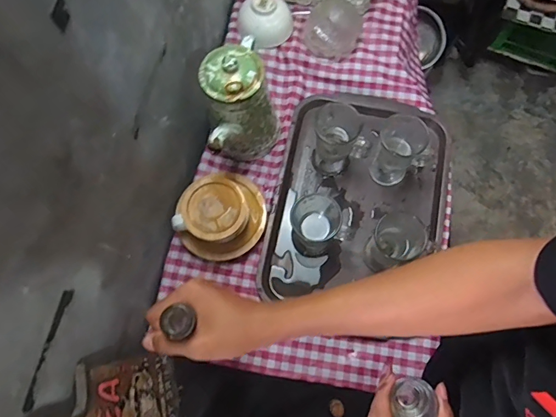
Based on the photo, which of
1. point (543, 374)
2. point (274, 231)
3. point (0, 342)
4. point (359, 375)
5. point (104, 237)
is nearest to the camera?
point (543, 374)

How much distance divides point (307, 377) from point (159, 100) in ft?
1.629

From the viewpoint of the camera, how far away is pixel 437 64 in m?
1.547

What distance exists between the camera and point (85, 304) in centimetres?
52.2

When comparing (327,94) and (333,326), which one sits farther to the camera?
(327,94)

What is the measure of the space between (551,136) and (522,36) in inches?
17.50

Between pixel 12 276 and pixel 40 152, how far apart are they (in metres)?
0.116

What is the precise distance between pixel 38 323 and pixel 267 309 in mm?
237

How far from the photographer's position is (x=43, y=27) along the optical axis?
0.362 m

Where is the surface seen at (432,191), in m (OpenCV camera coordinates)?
(0.292, -0.033, 0.755)

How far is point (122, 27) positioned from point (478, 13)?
4.256 feet

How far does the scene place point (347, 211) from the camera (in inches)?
29.66

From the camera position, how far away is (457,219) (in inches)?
58.56

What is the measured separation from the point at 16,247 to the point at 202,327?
0.594ft

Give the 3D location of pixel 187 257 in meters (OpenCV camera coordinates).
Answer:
(-0.159, 0.086, 0.745)

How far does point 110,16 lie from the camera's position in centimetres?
45.1

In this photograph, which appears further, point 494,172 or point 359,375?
point 494,172

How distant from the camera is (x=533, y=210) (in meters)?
1.480

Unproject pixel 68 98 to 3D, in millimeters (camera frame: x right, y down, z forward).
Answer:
(-206, -109, 416)

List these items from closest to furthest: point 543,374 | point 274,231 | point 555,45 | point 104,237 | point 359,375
1. point 543,374
2. point 104,237
3. point 359,375
4. point 274,231
5. point 555,45

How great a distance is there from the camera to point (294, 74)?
2.667 feet

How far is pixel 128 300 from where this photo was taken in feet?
2.169

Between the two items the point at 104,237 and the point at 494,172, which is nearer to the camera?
the point at 104,237
